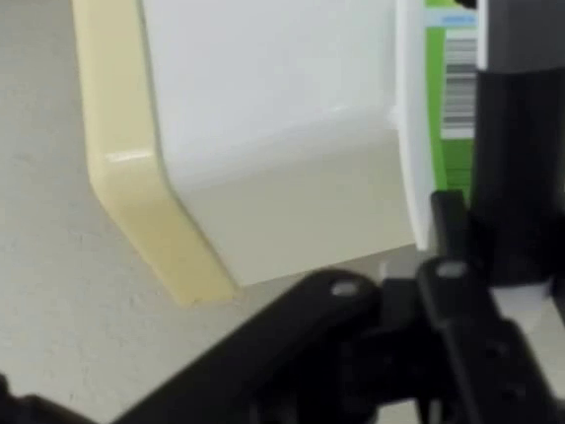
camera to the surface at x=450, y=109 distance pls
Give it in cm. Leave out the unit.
16.5
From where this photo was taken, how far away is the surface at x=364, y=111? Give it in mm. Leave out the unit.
202
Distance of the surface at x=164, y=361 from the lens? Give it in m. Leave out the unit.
0.418
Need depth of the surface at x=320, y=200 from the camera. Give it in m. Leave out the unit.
0.224
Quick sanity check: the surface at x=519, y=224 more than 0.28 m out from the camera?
No
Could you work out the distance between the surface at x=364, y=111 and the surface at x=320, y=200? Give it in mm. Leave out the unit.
34
